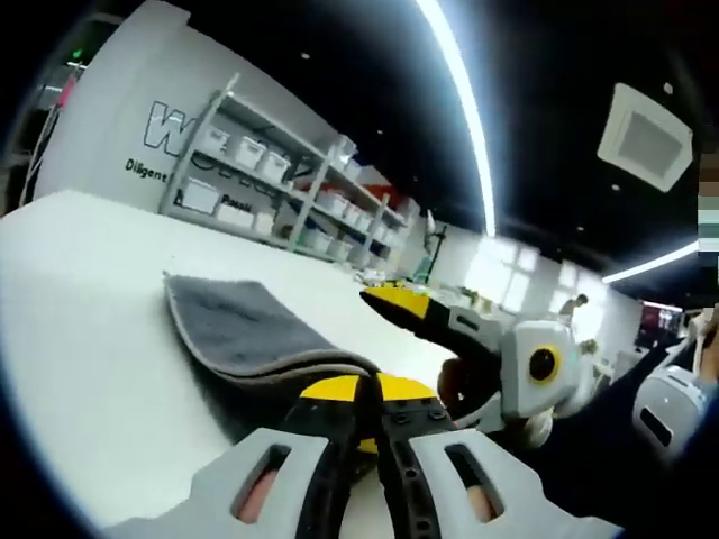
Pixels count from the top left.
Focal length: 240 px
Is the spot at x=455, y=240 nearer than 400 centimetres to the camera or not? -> No.
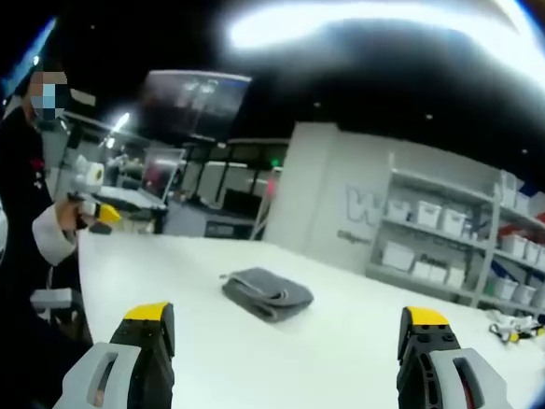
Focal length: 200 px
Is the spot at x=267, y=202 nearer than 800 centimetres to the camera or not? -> Yes.
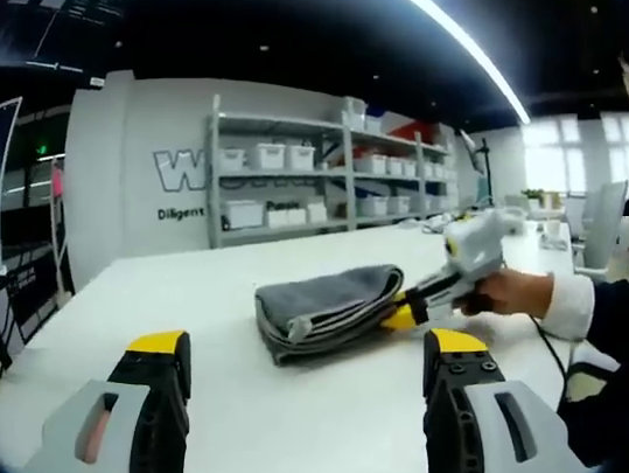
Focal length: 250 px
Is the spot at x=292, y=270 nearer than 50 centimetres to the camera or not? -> No.
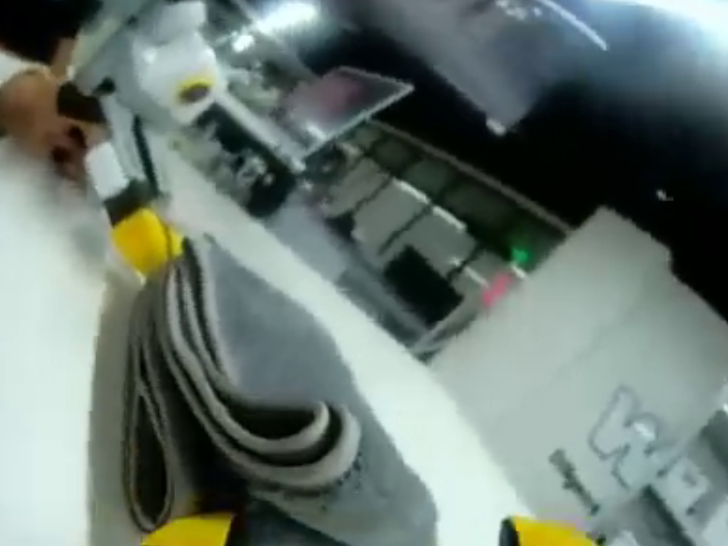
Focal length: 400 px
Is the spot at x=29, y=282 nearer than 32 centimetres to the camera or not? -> Yes.
